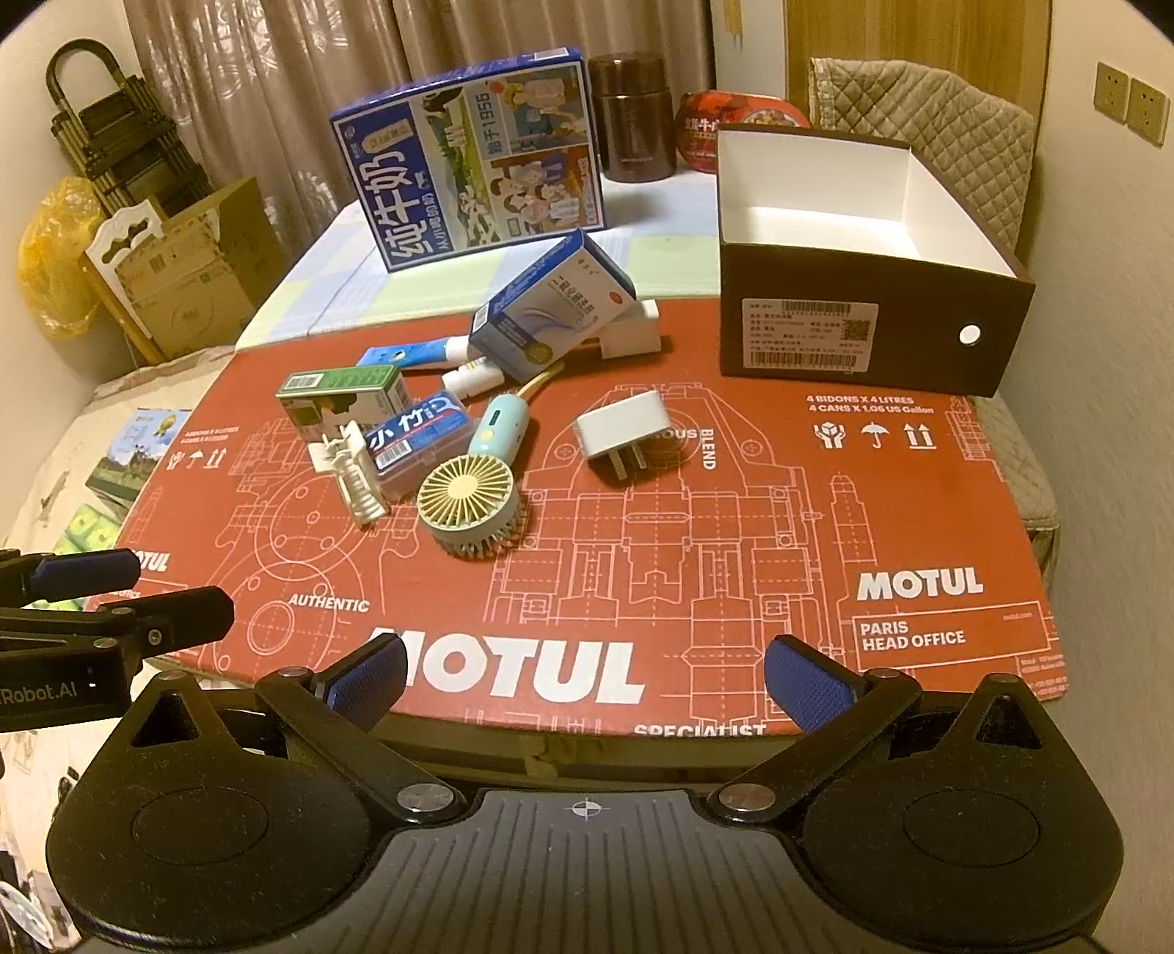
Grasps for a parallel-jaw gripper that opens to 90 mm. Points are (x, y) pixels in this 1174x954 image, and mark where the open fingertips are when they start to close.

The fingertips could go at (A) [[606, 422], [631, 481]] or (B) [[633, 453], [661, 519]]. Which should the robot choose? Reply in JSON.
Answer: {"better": "A", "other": "finger_hits_object"}

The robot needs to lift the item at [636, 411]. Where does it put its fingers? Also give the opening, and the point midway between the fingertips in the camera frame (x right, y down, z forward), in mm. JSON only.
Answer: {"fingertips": [[561, 447], [690, 446]], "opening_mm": 85, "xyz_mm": [26, -40, 358]}

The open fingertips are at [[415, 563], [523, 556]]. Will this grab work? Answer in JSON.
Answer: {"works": false, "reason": "slips"}

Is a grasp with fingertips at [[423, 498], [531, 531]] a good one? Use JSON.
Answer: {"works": true}

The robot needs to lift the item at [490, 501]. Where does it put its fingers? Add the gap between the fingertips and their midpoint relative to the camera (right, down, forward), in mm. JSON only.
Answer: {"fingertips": [[415, 522], [540, 516]], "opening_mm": 87, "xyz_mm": [-71, 8, 353]}

